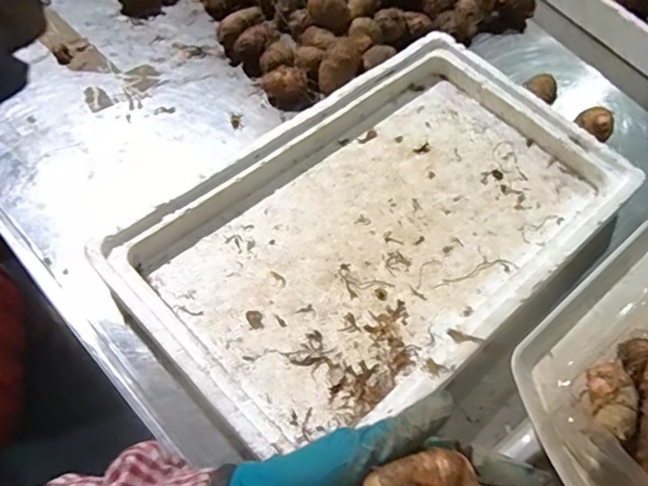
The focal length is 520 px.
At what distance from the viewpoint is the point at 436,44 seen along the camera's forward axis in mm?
630

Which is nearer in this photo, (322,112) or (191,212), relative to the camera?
(191,212)

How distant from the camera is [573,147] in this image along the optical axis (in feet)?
1.818

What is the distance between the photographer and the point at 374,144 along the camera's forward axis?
0.582m

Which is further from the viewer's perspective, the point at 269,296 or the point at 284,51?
the point at 284,51

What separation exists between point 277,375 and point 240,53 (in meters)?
0.408

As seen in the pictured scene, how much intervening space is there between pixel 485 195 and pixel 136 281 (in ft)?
1.142

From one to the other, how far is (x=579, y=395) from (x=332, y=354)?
19.9cm

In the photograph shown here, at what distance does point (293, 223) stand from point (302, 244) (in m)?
0.026

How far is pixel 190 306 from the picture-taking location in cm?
46.9

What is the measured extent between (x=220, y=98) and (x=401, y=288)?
326 millimetres

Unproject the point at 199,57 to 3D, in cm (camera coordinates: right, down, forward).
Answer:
(-14.9, -22.2, 68.2)

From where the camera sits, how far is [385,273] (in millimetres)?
489

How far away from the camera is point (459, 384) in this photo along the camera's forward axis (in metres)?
0.442

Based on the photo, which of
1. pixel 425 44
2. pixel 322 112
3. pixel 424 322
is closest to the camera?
pixel 424 322

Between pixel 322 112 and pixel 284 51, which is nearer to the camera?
pixel 322 112

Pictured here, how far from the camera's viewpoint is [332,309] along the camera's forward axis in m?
0.467

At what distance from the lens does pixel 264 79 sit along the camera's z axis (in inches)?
24.90

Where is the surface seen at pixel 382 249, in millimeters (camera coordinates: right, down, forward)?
(57, 8, 503)

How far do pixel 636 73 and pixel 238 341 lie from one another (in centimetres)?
63.9

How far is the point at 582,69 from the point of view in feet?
2.240

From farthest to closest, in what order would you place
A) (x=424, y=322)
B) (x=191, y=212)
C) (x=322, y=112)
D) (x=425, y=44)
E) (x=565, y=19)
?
(x=565, y=19), (x=425, y=44), (x=322, y=112), (x=191, y=212), (x=424, y=322)

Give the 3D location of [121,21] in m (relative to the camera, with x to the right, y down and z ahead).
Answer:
(-0.254, -0.278, 0.727)
